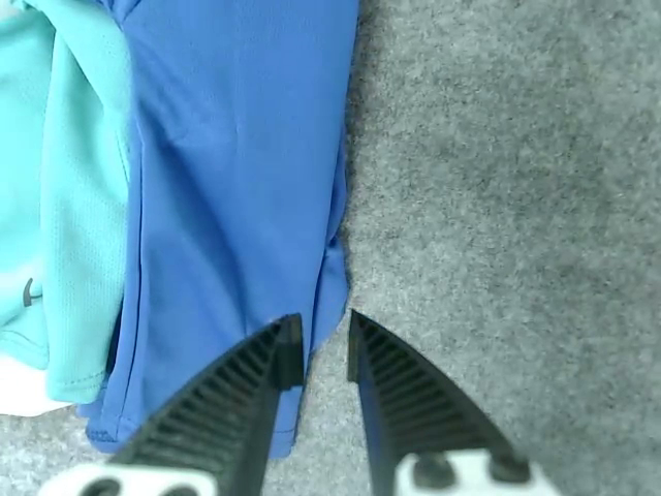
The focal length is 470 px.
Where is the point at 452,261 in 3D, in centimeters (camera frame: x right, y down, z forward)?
(6.3, 0.6, 23.9)

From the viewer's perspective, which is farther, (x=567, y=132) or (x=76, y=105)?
(x=567, y=132)

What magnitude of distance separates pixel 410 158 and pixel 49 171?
0.154 m

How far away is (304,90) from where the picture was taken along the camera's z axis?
0.586 ft

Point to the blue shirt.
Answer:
[228,187]

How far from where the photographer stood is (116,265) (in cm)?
18.0

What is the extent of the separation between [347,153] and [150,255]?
10.6 centimetres

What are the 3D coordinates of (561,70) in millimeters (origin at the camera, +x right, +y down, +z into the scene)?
(110, -85, 223)

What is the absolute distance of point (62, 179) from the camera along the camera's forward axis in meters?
0.164

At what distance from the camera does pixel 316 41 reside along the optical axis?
0.175 metres

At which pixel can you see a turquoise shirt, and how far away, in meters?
[61, 207], 0.166 meters

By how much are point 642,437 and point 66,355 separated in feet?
0.953

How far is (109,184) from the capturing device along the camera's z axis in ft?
0.558

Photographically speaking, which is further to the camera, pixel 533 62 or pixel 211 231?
pixel 533 62

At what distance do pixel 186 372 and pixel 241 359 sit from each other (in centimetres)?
11.6

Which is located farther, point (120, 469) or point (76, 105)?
point (76, 105)

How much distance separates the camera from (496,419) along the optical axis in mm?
252

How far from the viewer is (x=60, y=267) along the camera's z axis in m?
0.173

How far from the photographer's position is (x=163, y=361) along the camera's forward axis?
0.204 m
